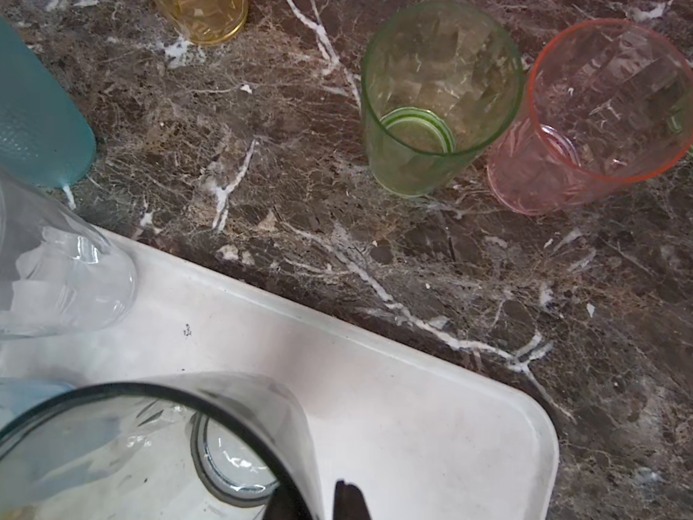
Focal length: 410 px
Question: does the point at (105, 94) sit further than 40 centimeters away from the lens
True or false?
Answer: False

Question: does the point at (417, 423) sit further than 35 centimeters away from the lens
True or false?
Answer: False

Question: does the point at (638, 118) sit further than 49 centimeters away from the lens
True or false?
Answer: False

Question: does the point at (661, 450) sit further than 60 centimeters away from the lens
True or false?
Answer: False

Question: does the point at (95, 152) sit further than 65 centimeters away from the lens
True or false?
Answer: False

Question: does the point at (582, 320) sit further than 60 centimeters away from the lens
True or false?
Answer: False

